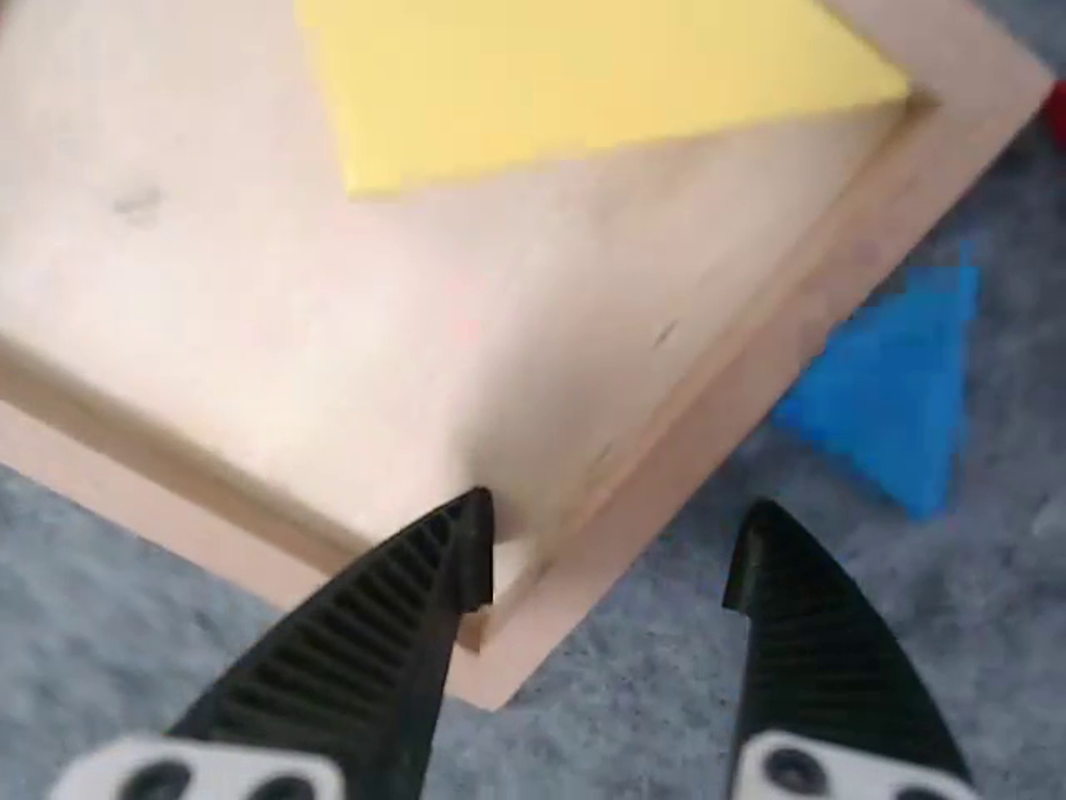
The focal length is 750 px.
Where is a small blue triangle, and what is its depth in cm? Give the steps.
Position in the image: (890, 392)
Opposite edges: (852, 467), (978, 281)
Apparent span = sqrt((978 - 852)^2 + (467 - 281)^2) = 225 px
Real span: about 3.1 cm
Distance = focal length * real span / apparent span = 750 * 3.1 / 225 = 10.3 cm
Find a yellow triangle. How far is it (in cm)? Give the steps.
Position in the image: (565, 75)
Opposite edges: (323, 97), (901, 97)
Apparent span = 901 - 323 = 578 px
Real span: about 7.3 cm
Distance = focal length * real span / apparent span = 750 * 7.3 / 578 = 9.5 cm
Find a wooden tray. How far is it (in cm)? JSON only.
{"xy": [720, 440], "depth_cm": 11.0}
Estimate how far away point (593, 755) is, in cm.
14.2
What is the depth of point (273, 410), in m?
0.117
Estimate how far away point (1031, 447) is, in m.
0.117
